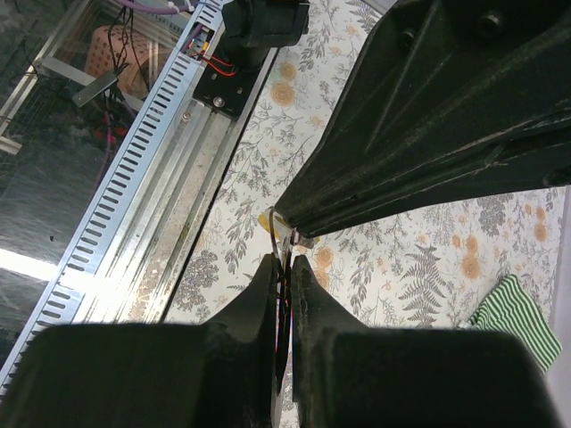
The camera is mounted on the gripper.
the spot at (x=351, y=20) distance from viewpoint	60.7cm
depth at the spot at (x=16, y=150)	39.3cm
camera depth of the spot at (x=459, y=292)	61.3cm
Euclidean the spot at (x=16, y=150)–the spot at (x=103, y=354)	47.2cm
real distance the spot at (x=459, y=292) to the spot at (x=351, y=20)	51.6cm
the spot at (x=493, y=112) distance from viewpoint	7.8cm
